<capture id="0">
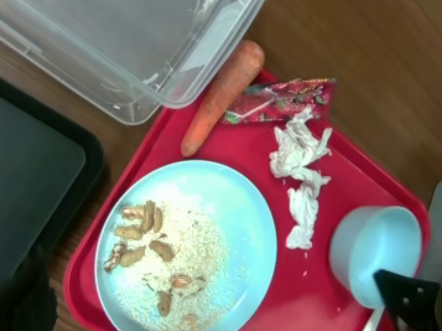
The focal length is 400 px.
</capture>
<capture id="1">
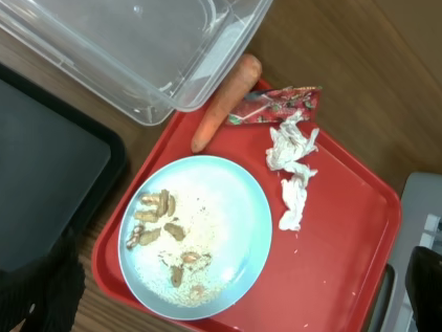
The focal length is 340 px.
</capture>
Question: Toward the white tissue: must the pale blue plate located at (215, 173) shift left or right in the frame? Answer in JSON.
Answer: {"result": "right"}

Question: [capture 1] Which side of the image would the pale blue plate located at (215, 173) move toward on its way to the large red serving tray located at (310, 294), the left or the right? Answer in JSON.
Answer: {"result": "right"}

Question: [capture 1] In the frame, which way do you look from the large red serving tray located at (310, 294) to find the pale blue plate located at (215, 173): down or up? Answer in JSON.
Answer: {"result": "up"}

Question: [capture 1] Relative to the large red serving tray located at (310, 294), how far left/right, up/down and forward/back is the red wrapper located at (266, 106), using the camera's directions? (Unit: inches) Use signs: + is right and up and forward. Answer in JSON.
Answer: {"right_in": -2.6, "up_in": 10.3, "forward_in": -1.8}

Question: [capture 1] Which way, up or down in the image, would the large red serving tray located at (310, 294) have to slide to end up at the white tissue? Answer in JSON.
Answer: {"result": "up"}

